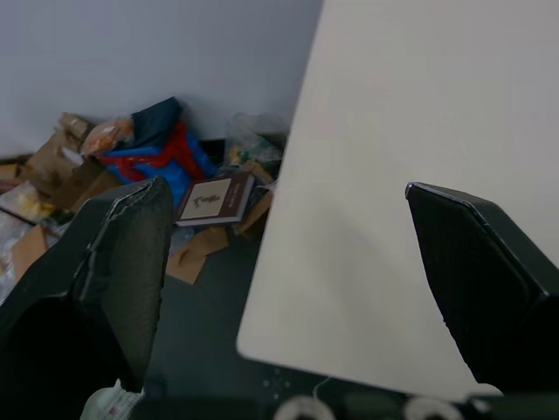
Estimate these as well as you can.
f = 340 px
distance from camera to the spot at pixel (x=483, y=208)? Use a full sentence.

The spot at pixel (x=483, y=208) sits 71 mm from the camera.

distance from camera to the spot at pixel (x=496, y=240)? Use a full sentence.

The spot at pixel (x=496, y=240) sits 65 mm from the camera.

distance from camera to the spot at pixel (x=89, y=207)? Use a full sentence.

The spot at pixel (x=89, y=207) sits 70 mm from the camera.

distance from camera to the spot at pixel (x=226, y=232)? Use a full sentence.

The spot at pixel (x=226, y=232) sits 915 mm from the camera.

